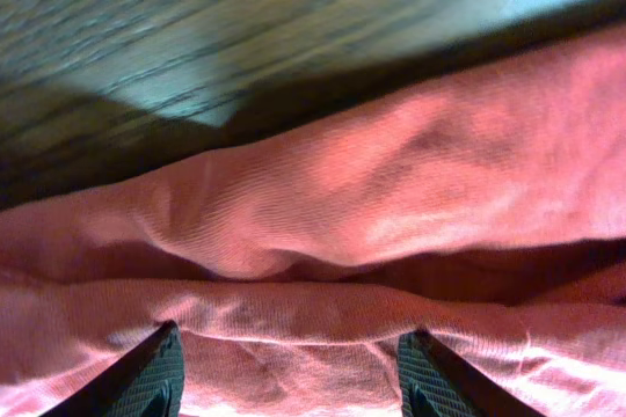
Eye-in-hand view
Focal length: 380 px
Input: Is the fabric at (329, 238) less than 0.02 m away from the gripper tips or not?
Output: No
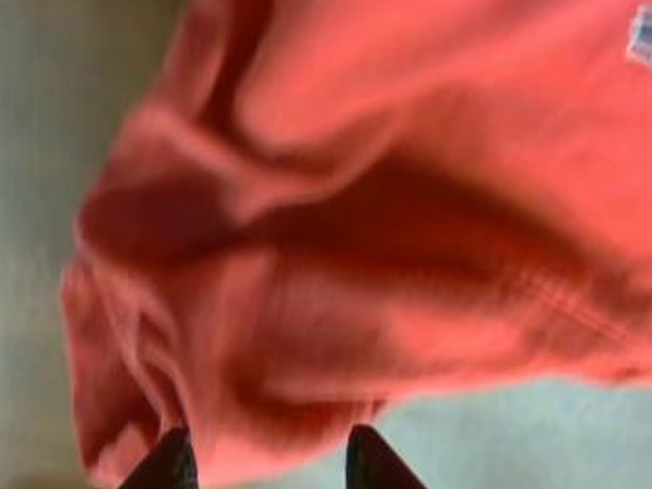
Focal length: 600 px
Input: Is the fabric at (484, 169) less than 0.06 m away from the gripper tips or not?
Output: No
